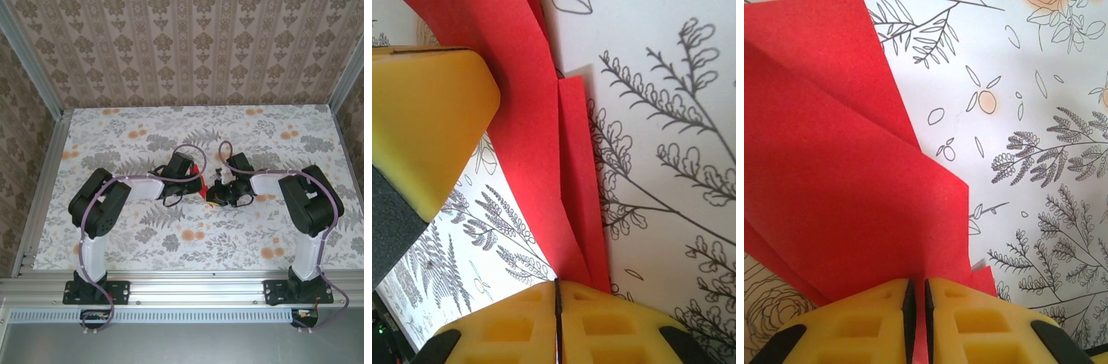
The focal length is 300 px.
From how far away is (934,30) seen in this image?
10.6 cm

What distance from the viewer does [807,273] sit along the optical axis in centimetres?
7.8

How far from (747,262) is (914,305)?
0.155 feet

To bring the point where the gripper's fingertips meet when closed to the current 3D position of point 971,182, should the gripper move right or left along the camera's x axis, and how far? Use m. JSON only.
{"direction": "right", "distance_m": 0.020}

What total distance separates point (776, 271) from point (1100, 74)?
0.580 feet

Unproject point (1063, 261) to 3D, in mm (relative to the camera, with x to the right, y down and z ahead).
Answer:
(63, 37, 138)

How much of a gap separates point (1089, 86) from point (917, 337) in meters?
0.145

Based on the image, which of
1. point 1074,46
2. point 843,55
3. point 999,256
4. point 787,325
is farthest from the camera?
point 1074,46

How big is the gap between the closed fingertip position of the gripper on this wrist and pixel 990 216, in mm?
41

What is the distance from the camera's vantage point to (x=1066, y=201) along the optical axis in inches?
5.57

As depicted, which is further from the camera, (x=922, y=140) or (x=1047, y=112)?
(x=1047, y=112)

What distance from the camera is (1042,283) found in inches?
5.13

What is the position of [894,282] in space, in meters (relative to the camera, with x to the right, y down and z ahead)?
(-0.009, 0.029, 0.084)

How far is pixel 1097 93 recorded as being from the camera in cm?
15.9

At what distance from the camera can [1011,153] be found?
0.404 feet

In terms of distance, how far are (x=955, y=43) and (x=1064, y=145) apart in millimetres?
72

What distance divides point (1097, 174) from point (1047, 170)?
0.040 meters

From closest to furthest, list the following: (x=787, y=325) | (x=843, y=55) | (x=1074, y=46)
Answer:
(x=787, y=325) → (x=843, y=55) → (x=1074, y=46)

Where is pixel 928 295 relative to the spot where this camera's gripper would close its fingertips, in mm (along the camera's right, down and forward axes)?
(3, -4, -14)

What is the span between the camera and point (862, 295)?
7.7 centimetres

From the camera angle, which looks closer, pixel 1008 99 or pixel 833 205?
pixel 833 205

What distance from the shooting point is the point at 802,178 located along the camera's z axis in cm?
7.5

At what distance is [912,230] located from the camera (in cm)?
9.1

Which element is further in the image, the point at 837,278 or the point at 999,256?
the point at 999,256

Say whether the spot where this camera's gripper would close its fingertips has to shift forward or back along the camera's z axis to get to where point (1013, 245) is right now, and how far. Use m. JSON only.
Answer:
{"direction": "forward", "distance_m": 0.028}

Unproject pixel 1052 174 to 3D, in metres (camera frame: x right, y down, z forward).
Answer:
(0.058, -0.004, 0.137)

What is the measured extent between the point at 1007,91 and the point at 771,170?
95mm
